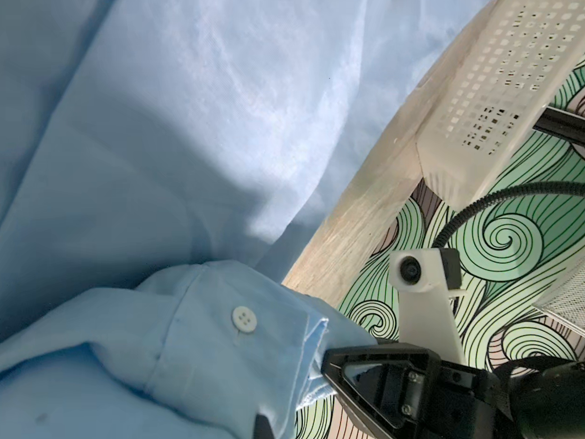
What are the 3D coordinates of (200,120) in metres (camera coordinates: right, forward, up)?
(-0.031, 0.102, 0.030)

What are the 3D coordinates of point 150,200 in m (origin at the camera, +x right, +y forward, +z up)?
(-0.049, 0.103, 0.006)

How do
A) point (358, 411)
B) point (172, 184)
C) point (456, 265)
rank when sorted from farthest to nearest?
point (456, 265) > point (358, 411) > point (172, 184)

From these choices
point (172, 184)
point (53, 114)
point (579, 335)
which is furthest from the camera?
point (579, 335)

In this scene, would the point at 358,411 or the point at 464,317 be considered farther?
the point at 464,317

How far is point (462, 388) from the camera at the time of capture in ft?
0.739

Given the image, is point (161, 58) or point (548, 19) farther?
point (548, 19)

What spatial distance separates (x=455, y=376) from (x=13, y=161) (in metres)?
0.268

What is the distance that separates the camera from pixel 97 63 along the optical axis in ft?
0.238

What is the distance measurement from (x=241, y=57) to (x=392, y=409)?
0.223m

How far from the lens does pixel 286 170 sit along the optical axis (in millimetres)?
161

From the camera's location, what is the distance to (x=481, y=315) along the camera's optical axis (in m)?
0.717

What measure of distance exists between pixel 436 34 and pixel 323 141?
12.4 centimetres

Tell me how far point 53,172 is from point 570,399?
31.6cm

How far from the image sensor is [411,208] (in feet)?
2.570

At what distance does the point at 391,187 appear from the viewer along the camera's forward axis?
1.783 feet

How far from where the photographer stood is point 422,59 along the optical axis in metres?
0.241

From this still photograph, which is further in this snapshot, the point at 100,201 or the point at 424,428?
the point at 424,428

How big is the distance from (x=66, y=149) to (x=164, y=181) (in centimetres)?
3.2

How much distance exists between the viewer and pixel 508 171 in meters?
0.744

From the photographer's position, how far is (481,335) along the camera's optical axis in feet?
2.333

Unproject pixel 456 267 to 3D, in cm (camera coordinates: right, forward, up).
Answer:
(12.4, 26.9, -3.6)

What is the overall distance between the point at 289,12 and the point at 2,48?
0.082 meters
